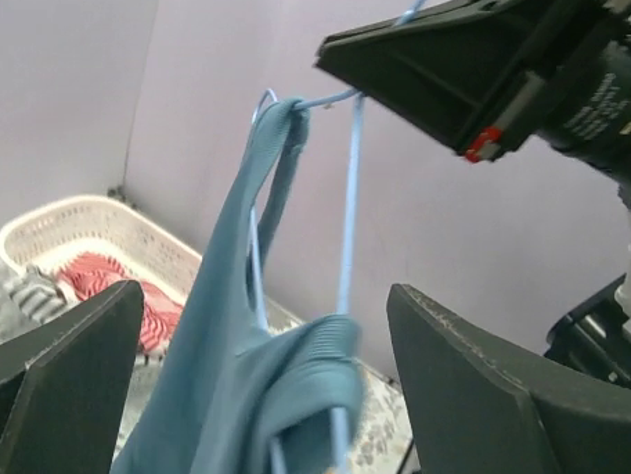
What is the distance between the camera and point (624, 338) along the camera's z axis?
0.51m

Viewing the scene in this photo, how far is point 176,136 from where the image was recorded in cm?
100.8

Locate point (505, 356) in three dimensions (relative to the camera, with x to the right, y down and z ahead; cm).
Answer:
(3.2, 2.0, 9.5)

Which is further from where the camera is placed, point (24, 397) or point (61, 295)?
point (61, 295)

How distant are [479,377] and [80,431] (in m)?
0.07

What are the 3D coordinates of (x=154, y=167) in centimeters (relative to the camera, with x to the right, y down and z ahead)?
(-32.2, -13.9, 105.7)

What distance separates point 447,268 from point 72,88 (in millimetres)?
672

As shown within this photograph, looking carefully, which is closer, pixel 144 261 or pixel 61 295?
pixel 61 295

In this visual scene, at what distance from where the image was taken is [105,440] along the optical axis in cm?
11.6

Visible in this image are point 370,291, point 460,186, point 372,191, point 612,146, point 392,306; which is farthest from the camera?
point 370,291

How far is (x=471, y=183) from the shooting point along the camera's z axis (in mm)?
812

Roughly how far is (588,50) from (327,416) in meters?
0.19

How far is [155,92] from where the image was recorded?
0.99 meters

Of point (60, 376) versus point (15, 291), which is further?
point (15, 291)

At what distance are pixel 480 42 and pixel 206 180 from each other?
2.660ft

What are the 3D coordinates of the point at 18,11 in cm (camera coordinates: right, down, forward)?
(-40.2, -30.5, 69.4)

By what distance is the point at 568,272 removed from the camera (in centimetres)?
80.2

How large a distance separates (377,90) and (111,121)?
831mm

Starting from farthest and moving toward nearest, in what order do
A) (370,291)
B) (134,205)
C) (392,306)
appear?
1. (134,205)
2. (370,291)
3. (392,306)

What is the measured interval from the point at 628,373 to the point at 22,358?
0.53 metres

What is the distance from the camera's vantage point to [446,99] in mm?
270

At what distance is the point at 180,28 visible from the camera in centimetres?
91.8

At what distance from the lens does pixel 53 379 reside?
0.284 ft
